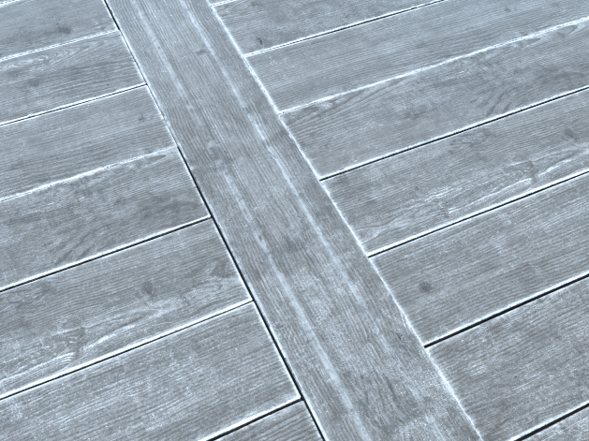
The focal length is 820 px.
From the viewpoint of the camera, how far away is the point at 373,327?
1.34 metres

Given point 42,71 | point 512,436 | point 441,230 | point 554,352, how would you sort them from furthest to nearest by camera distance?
point 42,71 > point 441,230 > point 554,352 > point 512,436

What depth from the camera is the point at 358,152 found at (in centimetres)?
155

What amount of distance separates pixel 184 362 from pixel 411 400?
0.34m

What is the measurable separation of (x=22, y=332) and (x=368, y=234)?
1.92 feet

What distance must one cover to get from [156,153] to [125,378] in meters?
0.43

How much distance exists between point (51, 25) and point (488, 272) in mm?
996

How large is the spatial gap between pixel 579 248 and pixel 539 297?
124 mm

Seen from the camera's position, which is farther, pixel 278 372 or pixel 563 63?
pixel 563 63

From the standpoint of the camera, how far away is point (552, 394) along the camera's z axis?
4.31 feet

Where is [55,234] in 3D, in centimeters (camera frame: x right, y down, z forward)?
(-40, 2, 139)

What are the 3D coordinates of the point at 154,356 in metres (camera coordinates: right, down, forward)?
(-0.21, 0.20, 1.28)

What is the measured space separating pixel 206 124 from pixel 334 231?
0.32 metres

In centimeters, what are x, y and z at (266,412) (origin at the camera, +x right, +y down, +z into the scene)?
(-4, 27, 125)

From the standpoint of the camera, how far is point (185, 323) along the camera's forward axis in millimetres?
1321

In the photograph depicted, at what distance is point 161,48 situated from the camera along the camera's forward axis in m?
1.65

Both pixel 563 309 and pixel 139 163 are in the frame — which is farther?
pixel 139 163

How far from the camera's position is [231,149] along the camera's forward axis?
152 cm

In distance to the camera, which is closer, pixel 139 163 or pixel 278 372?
pixel 278 372

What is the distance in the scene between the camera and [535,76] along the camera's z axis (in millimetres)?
1704

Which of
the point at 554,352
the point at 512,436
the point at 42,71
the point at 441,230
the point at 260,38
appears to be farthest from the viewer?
the point at 260,38

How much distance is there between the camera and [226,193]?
1465mm

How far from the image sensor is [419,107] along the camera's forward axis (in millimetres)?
1627
